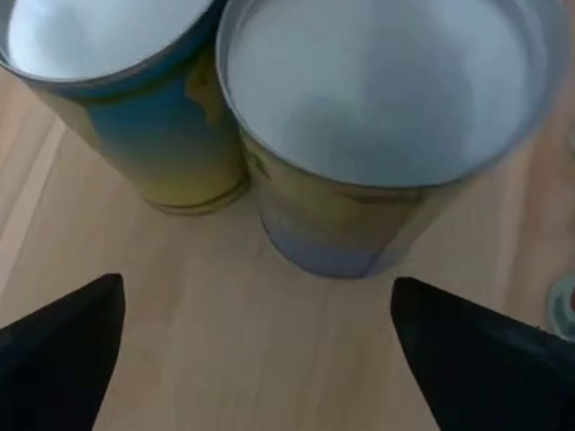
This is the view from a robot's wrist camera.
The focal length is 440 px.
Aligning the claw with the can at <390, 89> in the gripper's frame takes 2.2 cm right and 5.1 cm up.
